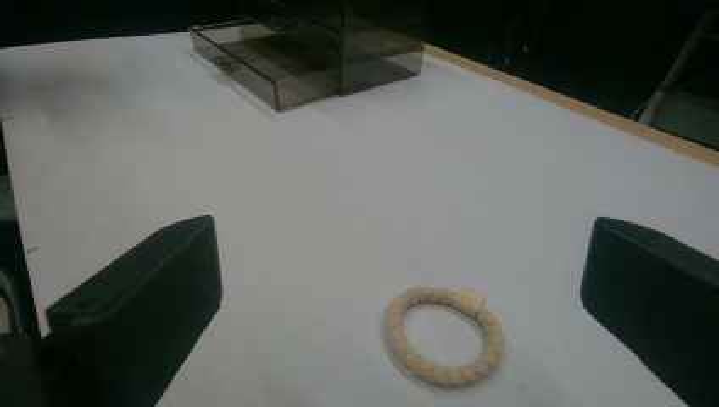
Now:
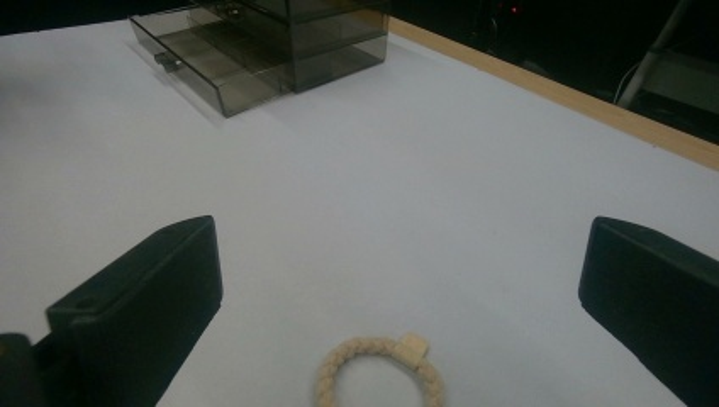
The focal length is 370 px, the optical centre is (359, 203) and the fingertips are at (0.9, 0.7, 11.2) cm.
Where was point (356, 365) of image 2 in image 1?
[419, 310]
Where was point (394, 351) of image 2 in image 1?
[454, 300]
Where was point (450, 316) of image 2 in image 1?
[500, 276]
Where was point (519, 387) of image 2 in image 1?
[571, 335]
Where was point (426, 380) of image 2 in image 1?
[486, 323]
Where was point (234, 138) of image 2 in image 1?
[288, 129]
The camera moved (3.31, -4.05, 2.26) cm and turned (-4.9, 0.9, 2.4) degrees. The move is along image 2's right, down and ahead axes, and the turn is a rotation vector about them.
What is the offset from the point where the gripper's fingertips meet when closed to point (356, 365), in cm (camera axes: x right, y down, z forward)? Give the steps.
In image 1: (419, 310)
Lens distortion: small
Corrected for the turn = (419, 310) rotated by (4.9, -0.9, -2.4) degrees = (416, 274)
Disparity in y = 274 - 365 = -91 px
Pixels from centre = 274 - 203 = 71 px
Depth = (focal length * move down - pixels from centre * move ahead) / disparity = (370 * (-4.05) - 71 * 2.26) / (-91) = (-1498.5 - 160.46) / (-91) = -1658.96 / (-91) = 18.2 cm
Right of the camera = (x - centre x) * depth / focal length = (356 - 359) * 18.2 / 370 = -0.1 cm
Down from the camera = (y - centre y) * depth / focal length = (365 - 203) * 18.2 / 370 = 8.0 cm
Offset = (right, down, depth) - fingertips = (-0.1, 8.0, 18.2) - (0.9, 0.7, 11.2) = (-1.0, 7.3, 7.0) cm
Between the fingers? no
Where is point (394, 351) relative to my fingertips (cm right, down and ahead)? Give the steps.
In image 1: (454, 300)
Lens distortion: small
Corrected for the turn = (454, 300) rotated by (4.9, -0.9, -2.4) degrees = (449, 263)
Disparity in y = 263 - 351 = -88 px
Pixels from centre = 263 - 203 = 60 px
Depth = (focal length * move down - pixels from centre * move ahead) / disparity = (370 * (-4.05) - 60 * 2.26) / (-88) = (-1498.5 - 135.6) / (-88) = -1634.1 / (-88) = 18.6 cm
Right of the camera = (x - centre x) * depth / focal length = (394 - 359) * 18.6 / 370 = 1.8 cm
Down from the camera = (y - centre y) * depth / focal length = (351 - 203) * 18.6 / 370 = 7.4 cm
Offset = (right, down, depth) - fingertips = (1.8, 7.4, 18.6) - (0.9, 0.7, 11.2) = (0.9, 6.7, 7.4) cm
Between the fingers? no
